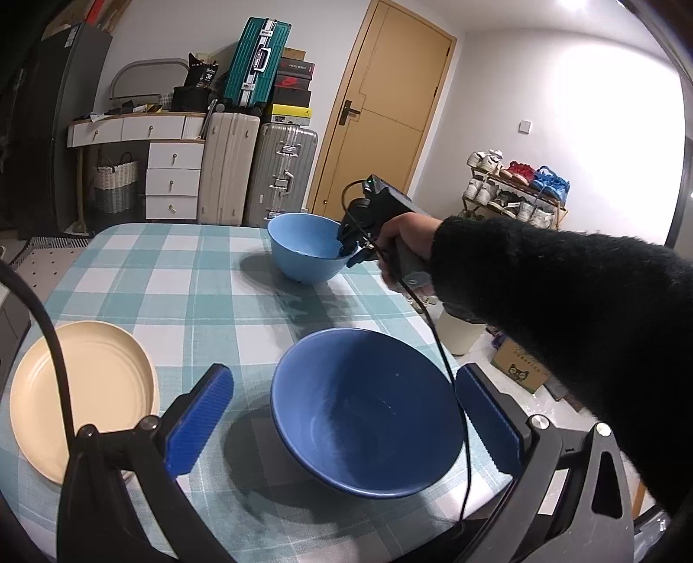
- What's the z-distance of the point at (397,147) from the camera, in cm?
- About 213.3 cm.
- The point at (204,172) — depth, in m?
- About 1.272 m.
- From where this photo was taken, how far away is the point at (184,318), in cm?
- About 32.6 cm.
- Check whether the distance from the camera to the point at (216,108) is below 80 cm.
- No.
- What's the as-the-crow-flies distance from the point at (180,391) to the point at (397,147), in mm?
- About 2440 mm.
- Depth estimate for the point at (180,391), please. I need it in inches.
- About 9.3 in.
